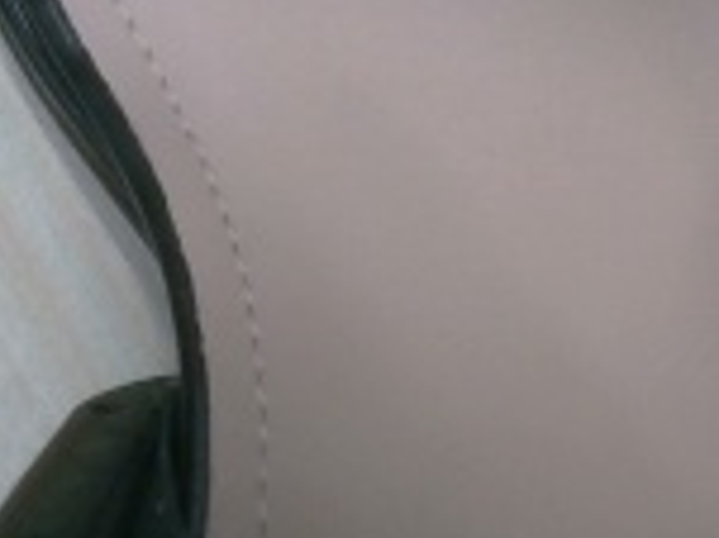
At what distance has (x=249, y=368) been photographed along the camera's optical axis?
79mm

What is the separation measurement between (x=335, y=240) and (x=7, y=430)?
0.046 meters

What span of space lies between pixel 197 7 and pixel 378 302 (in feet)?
0.089

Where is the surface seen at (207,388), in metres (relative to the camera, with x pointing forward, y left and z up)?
(0.080, 0.012, -0.009)

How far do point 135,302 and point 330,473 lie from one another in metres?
0.037

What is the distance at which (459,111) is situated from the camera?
81 millimetres

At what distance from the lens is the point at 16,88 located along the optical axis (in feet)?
0.349

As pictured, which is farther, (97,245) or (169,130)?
(97,245)

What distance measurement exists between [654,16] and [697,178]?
1.3cm

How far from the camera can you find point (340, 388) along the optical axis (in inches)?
3.09

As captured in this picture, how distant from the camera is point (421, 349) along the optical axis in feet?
0.258

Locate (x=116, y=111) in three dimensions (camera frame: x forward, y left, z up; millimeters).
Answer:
(84, 19, 12)

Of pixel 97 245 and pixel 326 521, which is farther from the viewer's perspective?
pixel 97 245

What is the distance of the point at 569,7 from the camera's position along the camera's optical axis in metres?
0.081

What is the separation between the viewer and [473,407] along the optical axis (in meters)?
0.078

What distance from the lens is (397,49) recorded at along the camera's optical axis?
0.081 m

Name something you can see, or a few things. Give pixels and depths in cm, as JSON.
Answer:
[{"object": "tan insole", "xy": [497, 288], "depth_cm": 7.9}]
